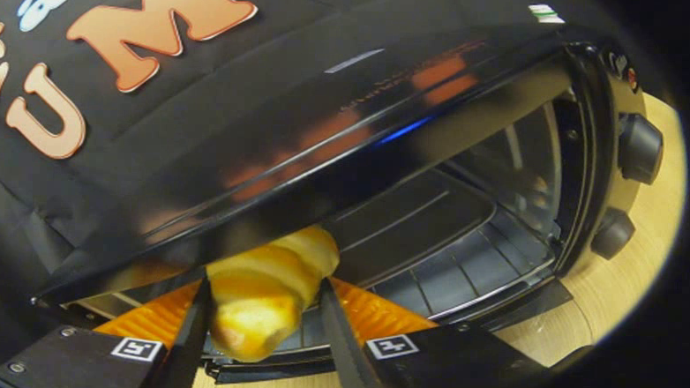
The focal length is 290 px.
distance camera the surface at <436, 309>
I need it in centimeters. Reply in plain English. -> The surface at <436, 309> lies at roughly 16.8 cm from the camera.
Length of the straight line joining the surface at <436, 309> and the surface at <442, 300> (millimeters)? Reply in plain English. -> The distance from the surface at <436, 309> to the surface at <442, 300> is 8 mm.
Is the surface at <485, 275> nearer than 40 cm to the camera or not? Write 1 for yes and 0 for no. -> 1
